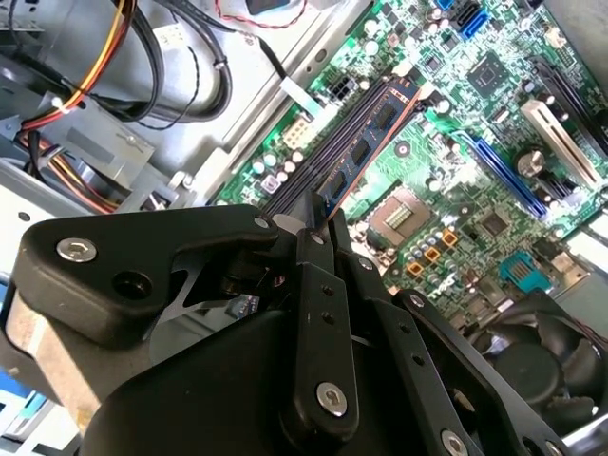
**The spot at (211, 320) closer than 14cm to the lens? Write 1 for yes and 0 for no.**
0

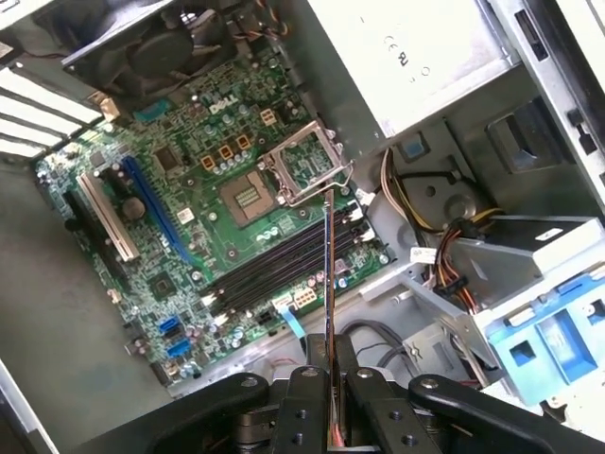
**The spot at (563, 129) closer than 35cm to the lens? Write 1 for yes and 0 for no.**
1

